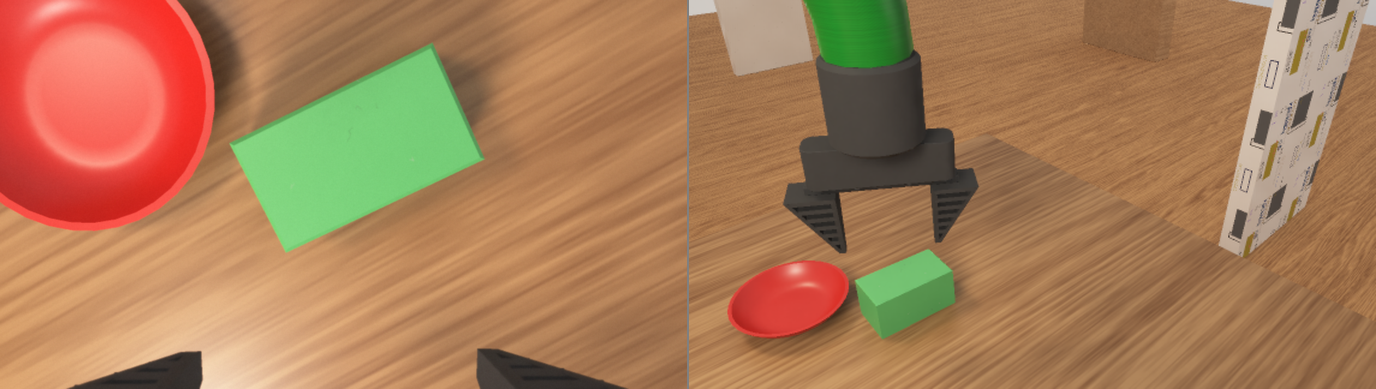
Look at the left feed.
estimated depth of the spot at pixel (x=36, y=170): 0.228 m.
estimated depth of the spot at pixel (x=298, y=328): 0.247 m.
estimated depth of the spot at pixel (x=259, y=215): 0.238 m.
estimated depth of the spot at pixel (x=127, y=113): 0.228 m.
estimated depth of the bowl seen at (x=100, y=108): 0.228 m.
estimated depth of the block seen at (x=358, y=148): 0.193 m.
